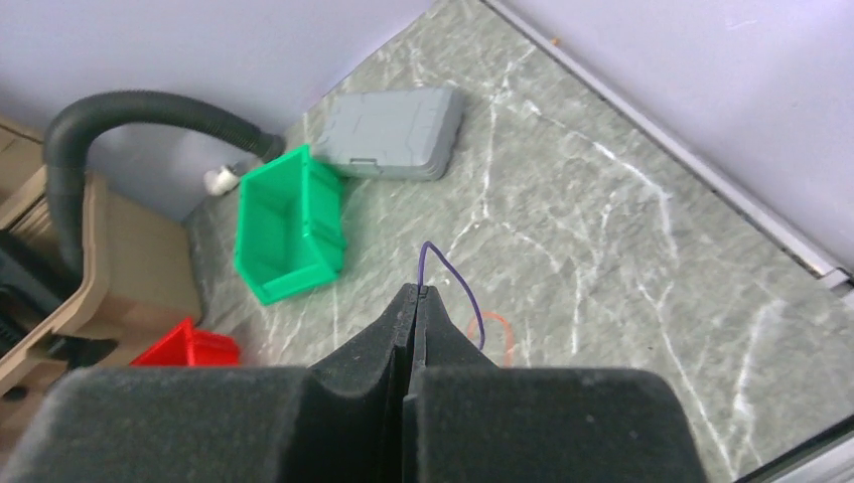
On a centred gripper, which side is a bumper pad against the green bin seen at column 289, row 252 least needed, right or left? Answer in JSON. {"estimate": "right"}
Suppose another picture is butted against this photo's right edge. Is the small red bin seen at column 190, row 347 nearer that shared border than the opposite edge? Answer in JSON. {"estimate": "no"}
